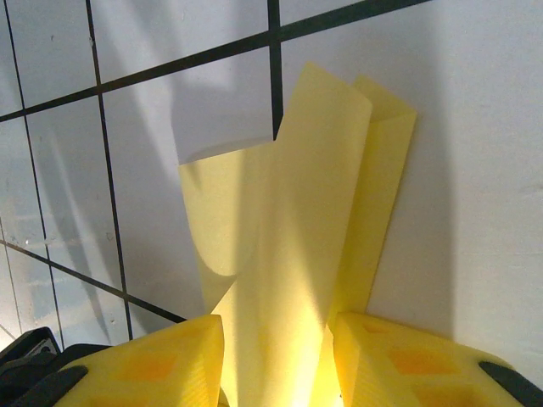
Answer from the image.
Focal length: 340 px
gripper lateral delta to the folded paper @ 297,220 - 0.005 metres to the right
fingertips to the folded paper @ 297,220 along approach axis - 0.011 metres
